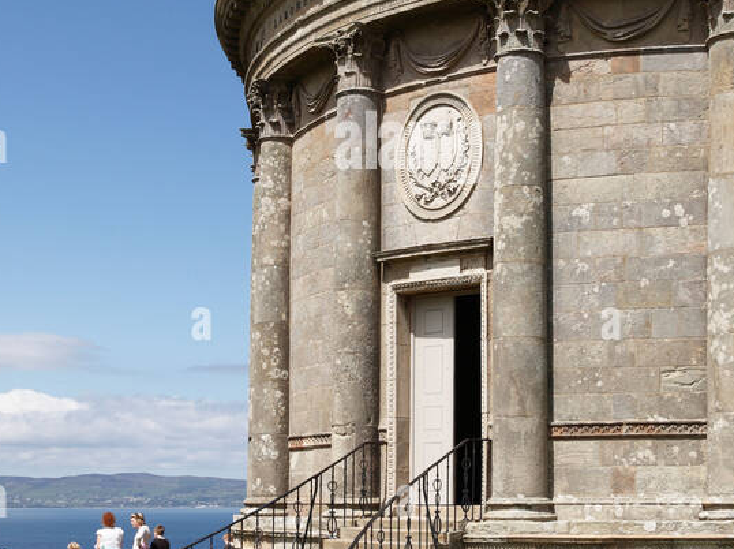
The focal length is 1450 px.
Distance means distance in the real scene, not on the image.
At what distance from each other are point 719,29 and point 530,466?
520 centimetres

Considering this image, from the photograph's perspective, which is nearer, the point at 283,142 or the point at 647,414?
the point at 647,414

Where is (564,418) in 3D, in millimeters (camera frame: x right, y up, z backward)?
(2178, -1585, -15998)

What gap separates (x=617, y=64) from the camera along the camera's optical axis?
16244 mm

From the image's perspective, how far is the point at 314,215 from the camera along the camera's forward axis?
1968 centimetres

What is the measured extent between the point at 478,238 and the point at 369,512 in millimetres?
3595

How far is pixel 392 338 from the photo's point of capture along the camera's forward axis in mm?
18035

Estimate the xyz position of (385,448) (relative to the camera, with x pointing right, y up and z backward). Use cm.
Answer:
(23, -213, -1791)

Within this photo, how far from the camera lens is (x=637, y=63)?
1616cm

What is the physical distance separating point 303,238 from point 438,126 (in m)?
3.28

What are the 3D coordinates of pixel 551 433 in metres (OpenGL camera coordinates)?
(2.04, -1.75, -16.01)

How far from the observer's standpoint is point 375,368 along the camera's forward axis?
59.6 feet

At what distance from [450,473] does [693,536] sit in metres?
2.96

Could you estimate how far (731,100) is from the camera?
50.8ft

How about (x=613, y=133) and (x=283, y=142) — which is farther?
(x=283, y=142)

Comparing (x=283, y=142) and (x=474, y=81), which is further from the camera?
(x=283, y=142)

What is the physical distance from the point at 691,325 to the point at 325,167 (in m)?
5.92

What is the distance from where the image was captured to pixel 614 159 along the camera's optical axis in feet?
52.8

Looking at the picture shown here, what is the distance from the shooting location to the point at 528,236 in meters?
16.1

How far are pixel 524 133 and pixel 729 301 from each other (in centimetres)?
295

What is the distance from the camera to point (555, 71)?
54.0ft
